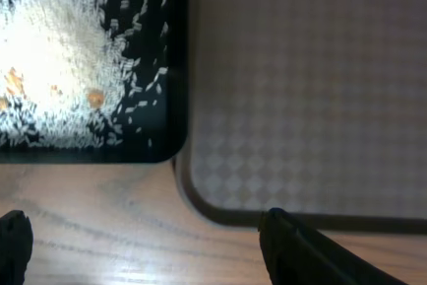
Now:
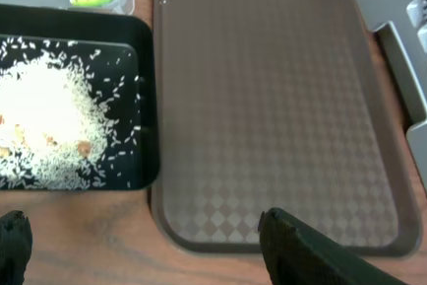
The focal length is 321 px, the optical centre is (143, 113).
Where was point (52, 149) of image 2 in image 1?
[58, 99]
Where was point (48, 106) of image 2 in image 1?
[50, 43]
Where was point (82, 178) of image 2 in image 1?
[94, 134]
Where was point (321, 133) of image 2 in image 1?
[409, 77]
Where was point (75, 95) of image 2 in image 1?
[83, 27]
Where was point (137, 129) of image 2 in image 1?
[162, 72]
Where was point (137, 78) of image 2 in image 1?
[165, 0]
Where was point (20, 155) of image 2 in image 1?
[20, 107]
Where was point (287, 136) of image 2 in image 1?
[361, 81]
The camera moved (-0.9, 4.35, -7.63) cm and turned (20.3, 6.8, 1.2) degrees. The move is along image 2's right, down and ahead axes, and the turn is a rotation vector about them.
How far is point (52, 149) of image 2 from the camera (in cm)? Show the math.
Match in image 1: (58, 99)
Lens distortion: small
With the camera's turn undone = (58, 99) rotated by (-20.3, -6.8, -1.2) degrees = (11, 221)
Disparity in y = 221 − 149 = 72 px
Pixels from centre = 221 − 113 = 108 px
Depth = (focal length × move down − pixels from centre × move ahead) / disparity = (321 × 4.35 − 108 × (-7.63)) / 72 = (1396.35 − (-824.04)) / 72 = 2220.39 / 72 = 30.8 cm
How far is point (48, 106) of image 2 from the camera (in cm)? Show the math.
Match in image 1: (50, 43)
Lens distortion: small
With the camera's turn undone = (50, 43) rotated by (-20.3, -6.8, -1.2) degrees = (8, 160)
Disparity in y = 160 − 106 = 54 px
Pixels from centre = 160 − 113 = 47 px
Depth = (focal length × move down − pixels from centre × move ahead) / disparity = (321 × 4.35 − 47 × (-7.63)) / 54 = (1396.35 − (-358.61)) / 54 = 1754.96 / 54 = 32.5 cm
